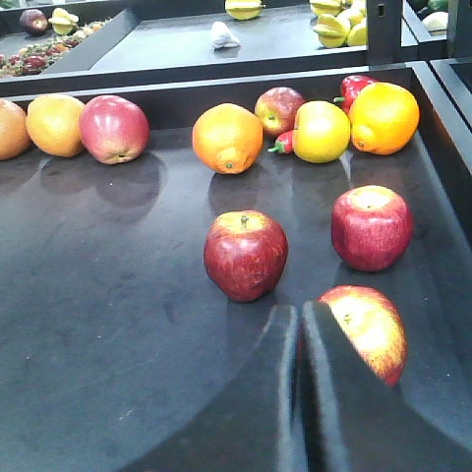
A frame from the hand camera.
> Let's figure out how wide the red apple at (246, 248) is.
0.074 meters
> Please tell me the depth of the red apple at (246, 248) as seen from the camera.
0.415 meters
